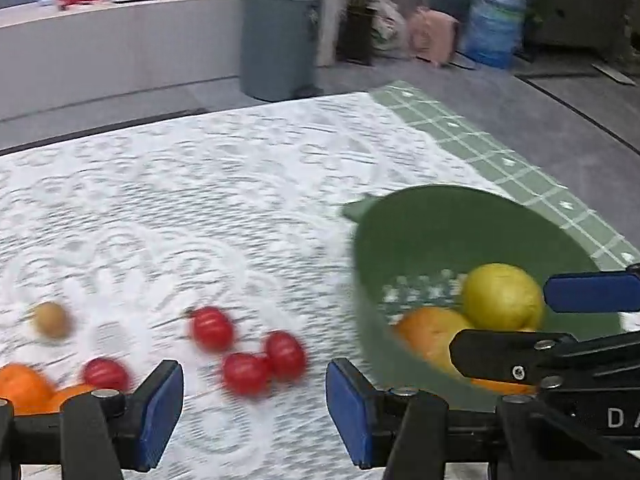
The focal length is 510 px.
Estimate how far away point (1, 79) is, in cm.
136.1
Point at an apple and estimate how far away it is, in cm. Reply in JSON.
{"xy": [429, 332], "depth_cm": 29.3}
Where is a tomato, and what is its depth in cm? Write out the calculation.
Position in the image: (247, 375)
Edge pixels: (222, 374), (271, 374)
Apparent span = 271 - 222 = 49 px
Actual span ≈ 3.0 cm
Distance from the camera = focal length · actual span / apparent span = 510 · 3.0 / 49 = 31.2 cm
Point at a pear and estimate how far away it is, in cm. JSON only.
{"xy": [502, 295], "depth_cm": 32.4}
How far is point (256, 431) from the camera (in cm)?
30.0
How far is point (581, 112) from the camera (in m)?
1.921
